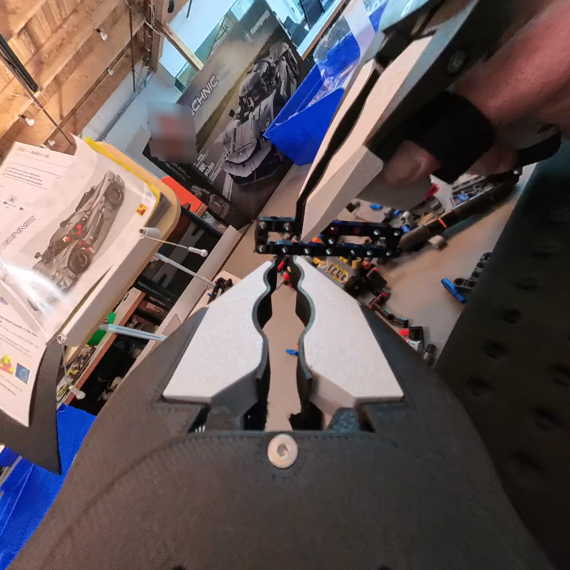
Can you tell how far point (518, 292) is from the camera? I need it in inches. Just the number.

5.2

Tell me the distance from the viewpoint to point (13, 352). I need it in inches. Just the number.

14.7

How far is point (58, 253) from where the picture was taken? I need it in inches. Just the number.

14.1

